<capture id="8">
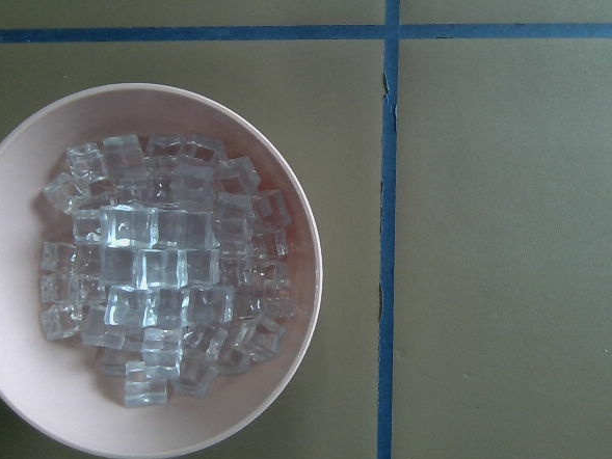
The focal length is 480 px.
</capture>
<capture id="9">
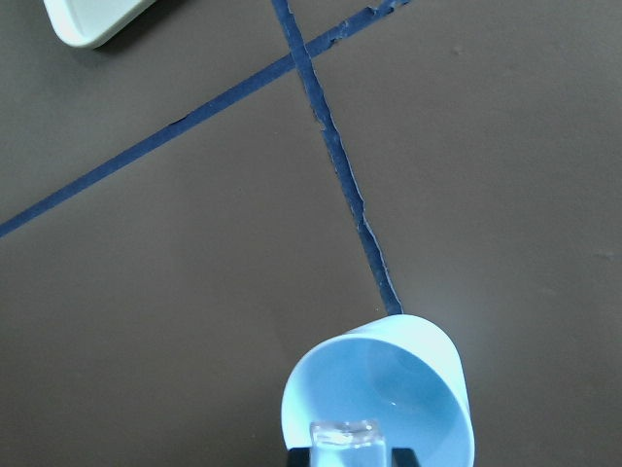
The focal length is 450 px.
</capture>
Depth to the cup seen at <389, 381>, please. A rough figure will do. 24 cm
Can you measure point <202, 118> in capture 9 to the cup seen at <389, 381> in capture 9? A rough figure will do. 20 cm
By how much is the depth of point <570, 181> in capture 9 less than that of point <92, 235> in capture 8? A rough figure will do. 9 cm
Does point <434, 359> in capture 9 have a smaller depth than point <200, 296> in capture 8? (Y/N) Y
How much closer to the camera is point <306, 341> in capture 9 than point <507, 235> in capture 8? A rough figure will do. 6 cm
